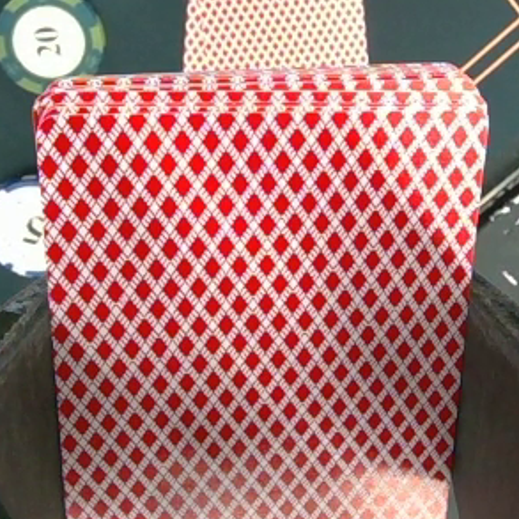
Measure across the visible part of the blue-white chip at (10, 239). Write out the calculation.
Real size ≈ 3.5 cm
Edges: (8, 184), (12, 272)
Size in the image = √((12 - 8)² + (272 - 184)²) = 88 px
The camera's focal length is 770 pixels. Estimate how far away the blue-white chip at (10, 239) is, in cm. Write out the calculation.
Distance from the camera = focal length × real size / size in the image = 770 × 3.5 / 88 = 30.6 cm
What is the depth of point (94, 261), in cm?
10.7
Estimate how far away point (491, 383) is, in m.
0.108
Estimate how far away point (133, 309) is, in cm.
11.0
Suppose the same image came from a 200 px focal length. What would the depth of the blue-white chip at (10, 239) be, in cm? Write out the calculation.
Distance from the camera = focal length × real size / size in the image = 200 × 3.5 / 88 = 8.0 cm
